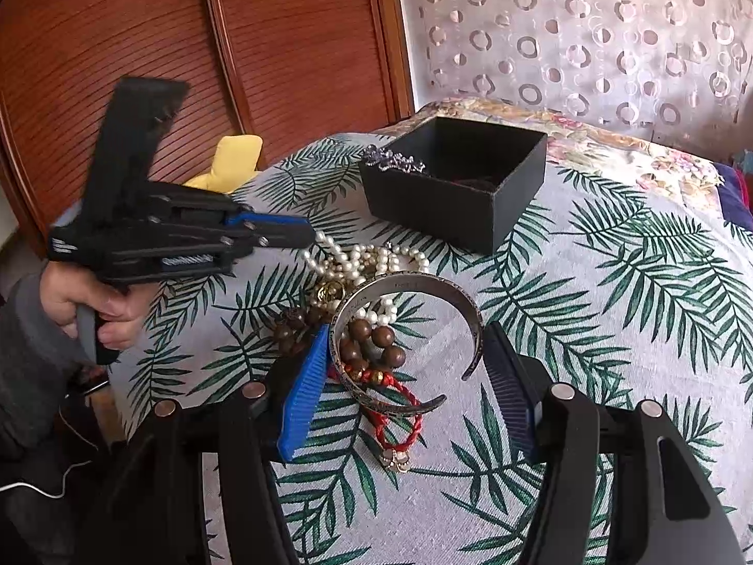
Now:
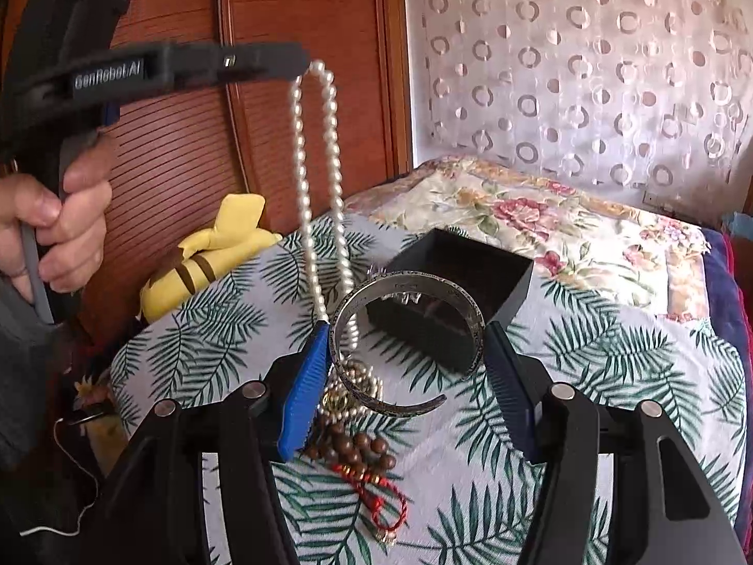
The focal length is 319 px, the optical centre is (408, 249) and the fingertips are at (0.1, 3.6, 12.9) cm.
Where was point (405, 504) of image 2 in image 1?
[419, 411]
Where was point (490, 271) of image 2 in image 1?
[501, 153]
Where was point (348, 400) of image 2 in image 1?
[346, 292]
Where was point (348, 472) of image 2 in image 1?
[343, 369]
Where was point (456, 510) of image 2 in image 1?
[489, 418]
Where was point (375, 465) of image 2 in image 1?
[379, 363]
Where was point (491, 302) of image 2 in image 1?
[501, 168]
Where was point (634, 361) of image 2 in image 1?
[673, 244]
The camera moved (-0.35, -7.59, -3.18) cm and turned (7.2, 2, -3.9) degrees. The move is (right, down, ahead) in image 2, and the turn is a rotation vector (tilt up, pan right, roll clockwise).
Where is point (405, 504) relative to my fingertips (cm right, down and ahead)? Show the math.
Same point in image 1: (419, 411)
Lens distortion: too large to triangulate
Estimated depth ≈ 17.0 cm
Right of the camera ≈ -0.2 cm
Down from the camera ≈ 17.8 cm
Offset = (right, down, depth) − fingertips = (-0.2, 17.8, 17.0) − (0.1, 3.6, 12.9) = (-0.3, 14.2, 4.1) cm
If I closed now, would that point be between the fingertips? no
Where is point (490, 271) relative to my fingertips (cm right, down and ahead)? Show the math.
Same point in image 1: (501, 153)
Lens distortion: too large to triangulate
Estimated depth ≈ 34.3 cm
Right of the camera ≈ 9.1 cm
Down from the camera ≈ 2.5 cm
Offset = (right, down, depth) − fingertips = (9.1, 2.5, 34.3) − (0.1, 3.6, 12.9) = (9.0, -1.1, 21.4) cm
If I closed now, would that point be between the fingertips? no
